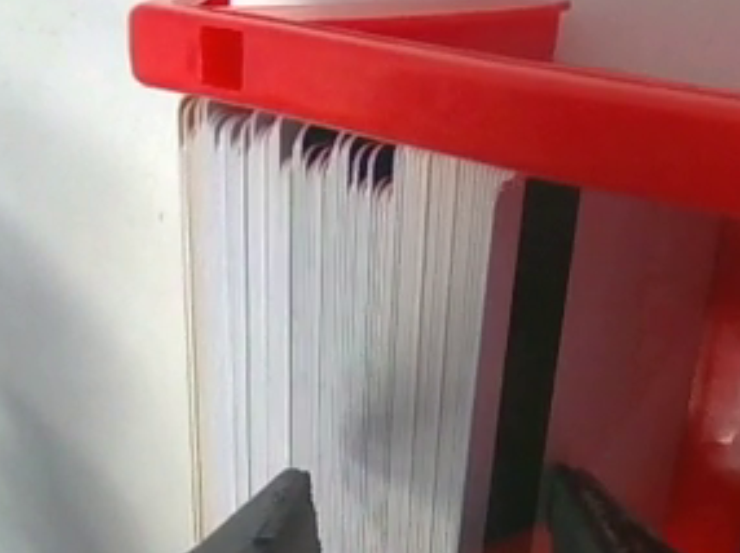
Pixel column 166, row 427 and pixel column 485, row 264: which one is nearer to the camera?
Pixel column 485, row 264 is nearer.
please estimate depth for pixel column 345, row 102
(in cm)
Around 11.3 cm.
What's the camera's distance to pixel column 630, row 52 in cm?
It's roughly 17.2 cm from the lens.
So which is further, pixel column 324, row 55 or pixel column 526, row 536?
That's pixel column 526, row 536.
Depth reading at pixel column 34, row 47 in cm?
The depth is 27.4 cm.
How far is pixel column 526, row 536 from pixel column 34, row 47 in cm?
About 19.7 cm, straight-line.
